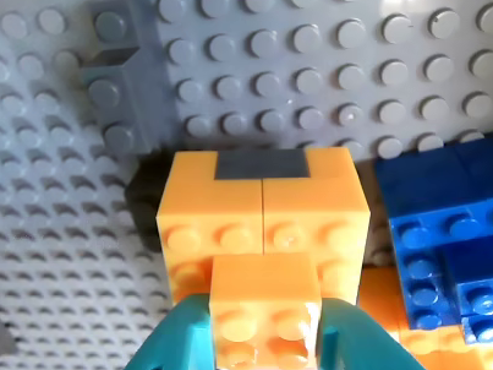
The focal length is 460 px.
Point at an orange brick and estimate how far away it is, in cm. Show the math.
Position in the image: (266, 300)
Edge pixels: (211, 313), (319, 313)
Size in the image = 319 - 211 = 108 px
Physical size: about 1.7 cm
Depth = focal length * physical size / size in the image = 460 * 1.7 / 108 = 7.2 cm
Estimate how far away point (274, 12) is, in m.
0.081
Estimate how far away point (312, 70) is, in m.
0.086
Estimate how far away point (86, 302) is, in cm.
13.7
